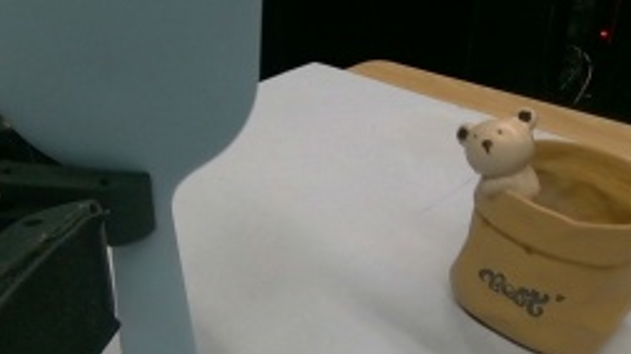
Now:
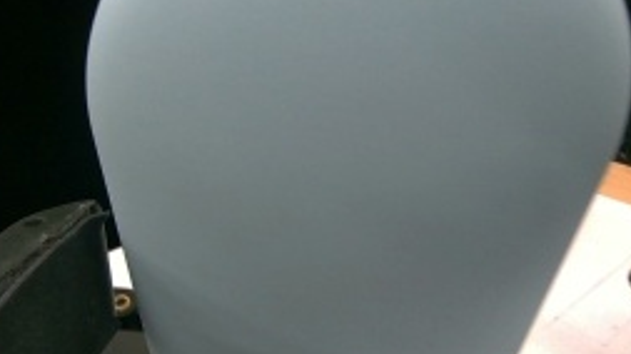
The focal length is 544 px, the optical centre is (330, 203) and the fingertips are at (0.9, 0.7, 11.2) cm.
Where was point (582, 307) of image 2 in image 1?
[449, 200]
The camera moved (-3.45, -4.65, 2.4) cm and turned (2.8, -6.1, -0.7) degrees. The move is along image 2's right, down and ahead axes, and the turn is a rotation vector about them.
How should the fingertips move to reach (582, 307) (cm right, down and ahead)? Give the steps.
Same point in image 1: (449, 200)
Lens distortion: small
Without the rotation = (449, 200) rotated by (-2.8, 6.1, 0.7) degrees = (511, 229)
Shift in y = 229 - 307 = -78 px
Pixels from centre = 229 - 203 = 26 px
Depth = (focal length · move down - pixels from centre · move ahead) / shift = (544 · (-4.65) - 26 · 2.4) / (-78) = (-2529.6 - 62.4) / (-78) = -2592 / (-78) = 33.2 cm
Right of the camera = (x - centre x) · depth / focal length = (582 - 330) · 33.2 / 544 = 15.4 cm
Down from the camera = (y - centre y) · depth / focal length = (307 - 203) · 33.2 / 544 = 6.3 cm
Offset = (right, down, depth) - fingertips = (15.4, 6.3, 33.2) - (0.9, 0.7, 11.2) = (14.5, 5.6, 22.0) cm
Between the fingers? no
